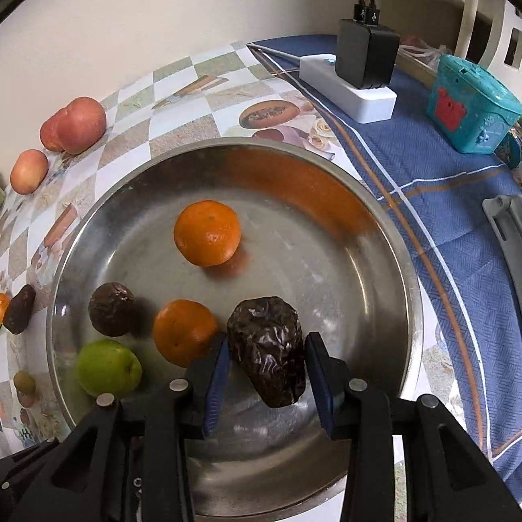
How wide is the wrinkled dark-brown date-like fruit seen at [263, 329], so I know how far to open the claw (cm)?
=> 3.2 centimetres.
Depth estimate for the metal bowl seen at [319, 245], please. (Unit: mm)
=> 143 millimetres.
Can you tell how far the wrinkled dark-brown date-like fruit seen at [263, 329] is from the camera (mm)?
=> 101 millimetres.
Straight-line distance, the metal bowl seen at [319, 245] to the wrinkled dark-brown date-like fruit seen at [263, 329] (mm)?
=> 67 millimetres.
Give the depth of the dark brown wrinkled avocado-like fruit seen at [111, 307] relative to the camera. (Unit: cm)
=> 12.5 centimetres.
